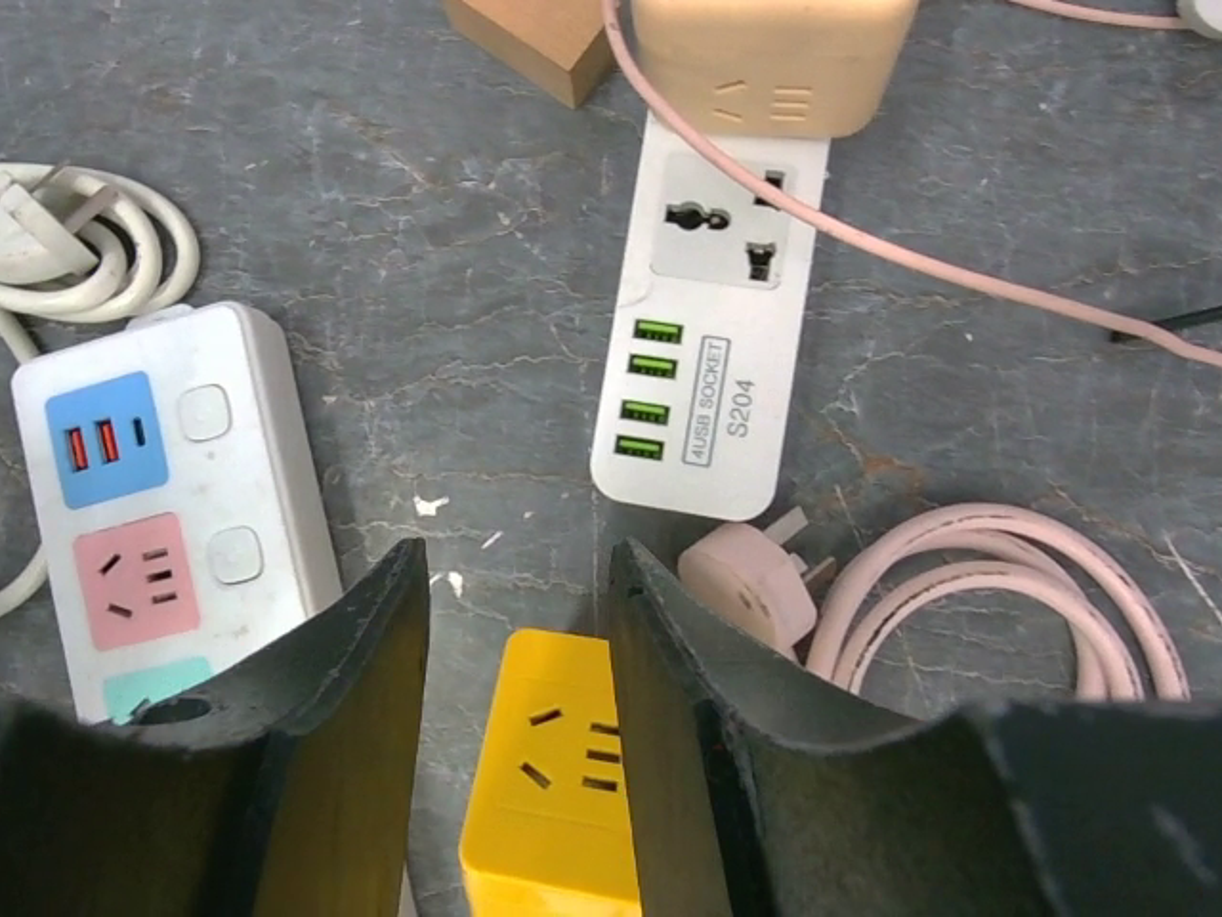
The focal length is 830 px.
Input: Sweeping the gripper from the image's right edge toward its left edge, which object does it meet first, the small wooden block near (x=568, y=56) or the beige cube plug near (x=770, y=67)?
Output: the beige cube plug
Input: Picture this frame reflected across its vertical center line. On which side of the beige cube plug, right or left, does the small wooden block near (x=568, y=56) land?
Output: right
